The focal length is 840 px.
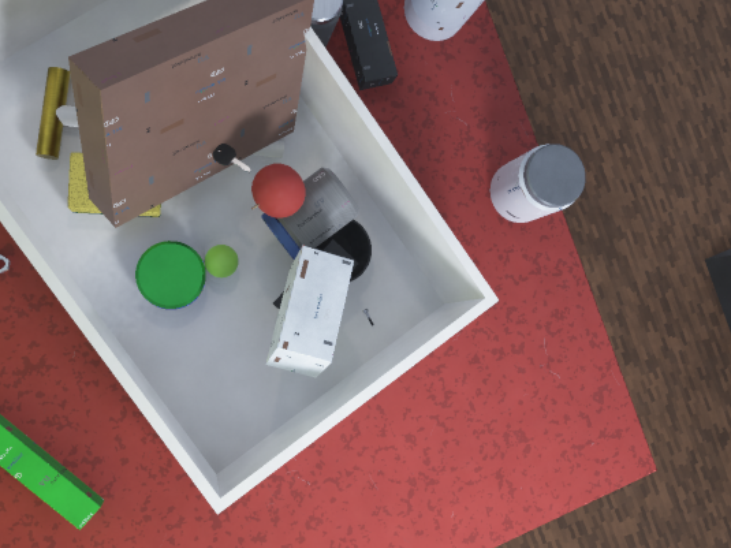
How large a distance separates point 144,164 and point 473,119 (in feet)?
1.573

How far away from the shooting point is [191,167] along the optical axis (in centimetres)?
99.6

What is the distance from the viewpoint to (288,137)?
1124 millimetres

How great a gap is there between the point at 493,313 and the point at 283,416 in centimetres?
32.2

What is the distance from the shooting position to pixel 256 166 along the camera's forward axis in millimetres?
1112

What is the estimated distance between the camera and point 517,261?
1.177 metres

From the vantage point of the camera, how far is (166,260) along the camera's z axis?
3.431 ft

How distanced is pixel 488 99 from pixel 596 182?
0.829 m

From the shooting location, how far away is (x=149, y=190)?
3.176ft

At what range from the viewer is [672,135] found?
198.1 centimetres

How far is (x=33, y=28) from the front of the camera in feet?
3.384

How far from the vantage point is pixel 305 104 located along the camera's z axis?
1.131 metres

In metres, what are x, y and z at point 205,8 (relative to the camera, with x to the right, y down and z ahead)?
(-0.166, -0.276, 0.883)

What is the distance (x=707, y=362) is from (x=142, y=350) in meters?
1.409

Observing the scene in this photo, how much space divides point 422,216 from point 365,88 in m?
0.245

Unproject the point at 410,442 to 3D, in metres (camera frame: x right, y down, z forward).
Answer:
(0.061, 0.227, 1.127)

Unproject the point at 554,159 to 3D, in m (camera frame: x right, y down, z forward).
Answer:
(0.239, -0.145, 1.056)

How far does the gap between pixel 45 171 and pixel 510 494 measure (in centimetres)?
74.4
